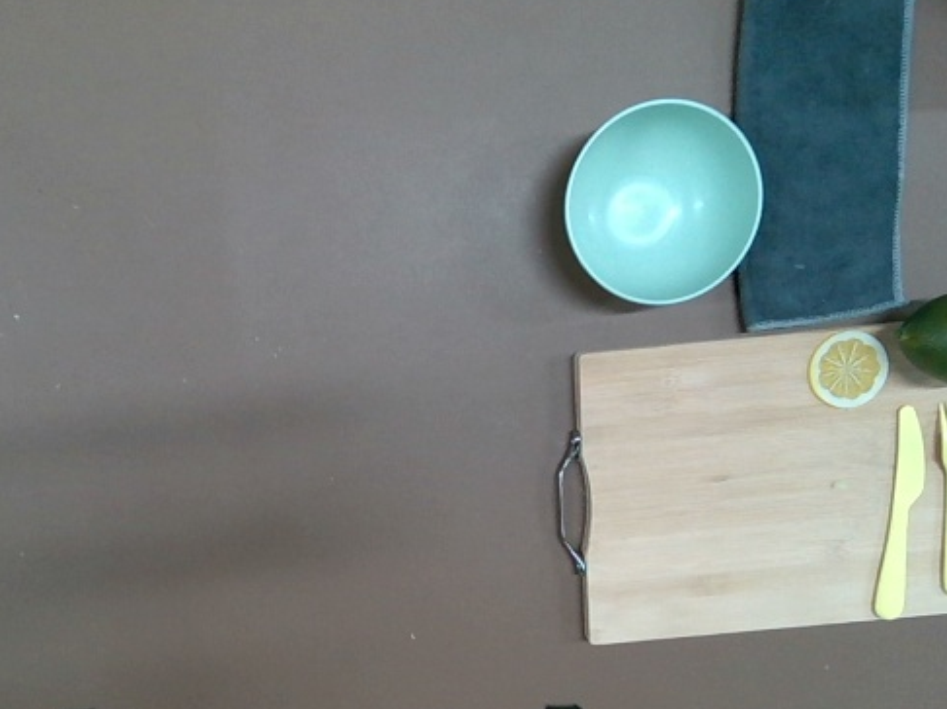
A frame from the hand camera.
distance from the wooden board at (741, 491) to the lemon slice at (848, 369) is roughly 12 centimeters
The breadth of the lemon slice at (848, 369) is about 6 centimeters.
